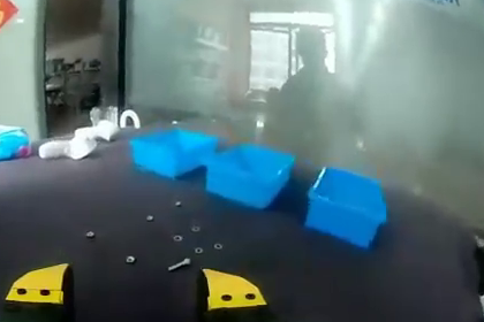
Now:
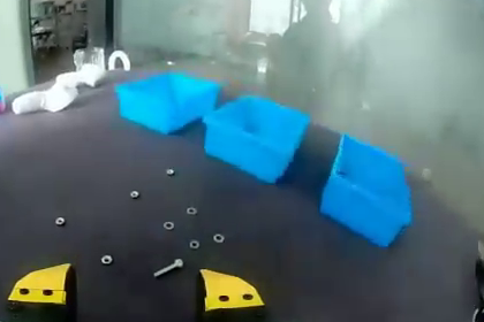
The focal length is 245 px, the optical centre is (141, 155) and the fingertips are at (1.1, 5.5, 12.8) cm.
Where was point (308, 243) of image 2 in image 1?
[294, 249]
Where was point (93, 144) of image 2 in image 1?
[112, 184]
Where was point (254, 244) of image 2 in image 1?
[249, 253]
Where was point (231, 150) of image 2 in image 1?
[228, 186]
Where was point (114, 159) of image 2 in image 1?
[130, 195]
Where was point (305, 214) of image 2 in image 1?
[292, 229]
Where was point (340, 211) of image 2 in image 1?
[322, 223]
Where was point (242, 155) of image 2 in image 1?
[237, 189]
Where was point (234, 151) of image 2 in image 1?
[230, 186]
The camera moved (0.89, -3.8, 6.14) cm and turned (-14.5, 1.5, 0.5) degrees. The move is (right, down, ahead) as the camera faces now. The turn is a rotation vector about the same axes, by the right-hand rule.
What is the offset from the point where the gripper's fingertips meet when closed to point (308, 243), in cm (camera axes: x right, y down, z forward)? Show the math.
Same point in image 1: (294, 249)
Lens distortion: noticeable, but triangulation still works here
With the camera's turn undone = (294, 249) rotated by (14.5, -1.5, -0.5) degrees = (277, 181)
Parallax in y = 181 - 243 = -62 px
Pixels from centre = 181 - 155 = 26 px
Depth = (focal length × move down - pixels from centre × move ahead) / parallax = (245 × (-3.8) - 26 × 6.14) / (-62) = (-931 - 159.64) / (-62) = -1090.64 / (-62) = 17.6 cm
Right of the camera ≈ 15.4 cm
Down from the camera ≈ 8.1 cm
Offset = (right, down, depth) - fingertips = (15.4, 8.1, 17.6) - (1.1, 5.5, 12.8) = (14.3, 2.6, 4.8) cm
If I closed now, would that point be between the fingertips? no
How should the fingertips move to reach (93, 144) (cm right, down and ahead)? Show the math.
Same point in image 1: (112, 184)
Lens distortion: small
With the camera's turn undone = (112, 184) rotated by (14.5, -1.5, -0.5) degrees = (105, 122)
Parallax in y = 122 - 144 = -22 px
Pixels from centre = 122 - 155 = -33 px
Depth = (focal length × move down - pixels from centre × move ahead) / parallax = (245 × (-3.8) - (-33) × 6.14) / (-22) = (-931 - (-202.62)) / (-22) = -728.38 / (-22) = 33.1 cm
Right of the camera = (x - centre x) × depth / focal length = (93 - 141) × 33.1 / 245 = -6.5 cm
Down from the camera = (y - centre y) × depth / focal length = (144 - 155) × 33.1 / 245 = -1.5 cm
Offset = (right, down, depth) - fingertips = (-6.5, -1.5, 33.1) - (1.1, 5.5, 12.8) = (-7.6, -7.0, 20.3) cm
If I closed now, would that point be between the fingertips? no
